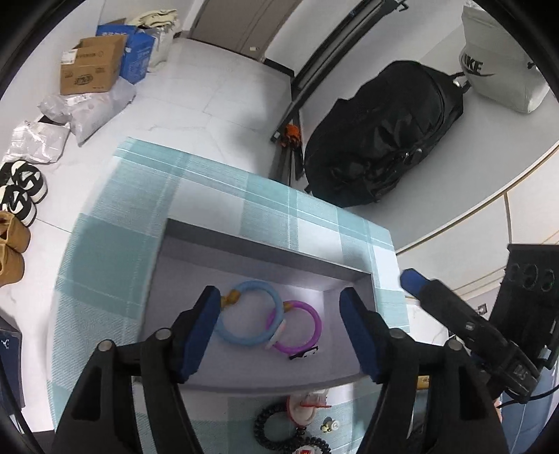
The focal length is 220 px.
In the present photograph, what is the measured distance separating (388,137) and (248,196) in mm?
314

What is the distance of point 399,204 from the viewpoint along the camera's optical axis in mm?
457

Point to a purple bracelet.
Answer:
(316, 321)

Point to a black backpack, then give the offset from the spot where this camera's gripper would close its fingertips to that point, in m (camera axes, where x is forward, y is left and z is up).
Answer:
(381, 140), offset (0.233, -0.205, 0.231)

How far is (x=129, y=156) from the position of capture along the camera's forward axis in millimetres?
178

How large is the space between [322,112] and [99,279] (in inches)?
43.86

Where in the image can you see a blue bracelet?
(245, 342)

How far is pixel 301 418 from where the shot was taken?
0.451 feet

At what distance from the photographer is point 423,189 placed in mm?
398

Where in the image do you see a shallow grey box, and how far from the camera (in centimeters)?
[266, 250], 15.3 centimeters

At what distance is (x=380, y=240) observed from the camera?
34.4cm

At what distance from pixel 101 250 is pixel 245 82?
5.383 feet

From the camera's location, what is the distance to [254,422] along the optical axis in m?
0.131

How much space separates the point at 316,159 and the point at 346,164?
0.103 meters

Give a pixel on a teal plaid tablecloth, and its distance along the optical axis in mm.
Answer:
[280, 210], 258 mm

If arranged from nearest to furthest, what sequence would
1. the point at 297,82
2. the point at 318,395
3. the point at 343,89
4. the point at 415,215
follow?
the point at 318,395
the point at 415,215
the point at 343,89
the point at 297,82

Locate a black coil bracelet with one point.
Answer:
(266, 430)

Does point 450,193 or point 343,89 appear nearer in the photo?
point 450,193

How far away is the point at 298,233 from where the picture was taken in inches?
10.09

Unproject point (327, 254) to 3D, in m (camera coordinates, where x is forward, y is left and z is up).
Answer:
(0.265, -0.061, -0.021)

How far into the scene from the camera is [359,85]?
0.697 meters

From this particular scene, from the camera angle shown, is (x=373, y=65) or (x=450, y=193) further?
(x=373, y=65)

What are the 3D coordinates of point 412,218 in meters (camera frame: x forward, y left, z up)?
(0.418, -0.300, 0.045)
